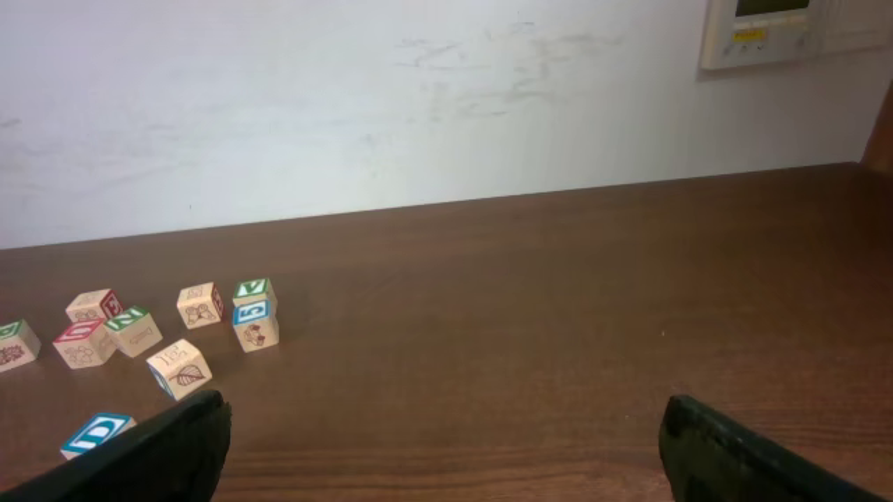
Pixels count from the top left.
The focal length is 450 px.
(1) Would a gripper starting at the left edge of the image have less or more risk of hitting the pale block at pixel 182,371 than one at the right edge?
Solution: more
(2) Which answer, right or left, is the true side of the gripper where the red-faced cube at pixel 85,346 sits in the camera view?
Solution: left
